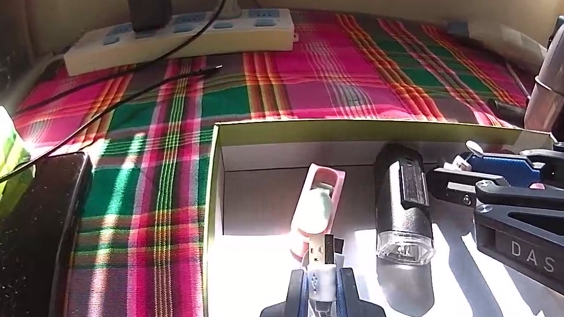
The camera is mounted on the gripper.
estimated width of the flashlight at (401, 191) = 2.7 cm
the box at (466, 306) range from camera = 14.0 cm
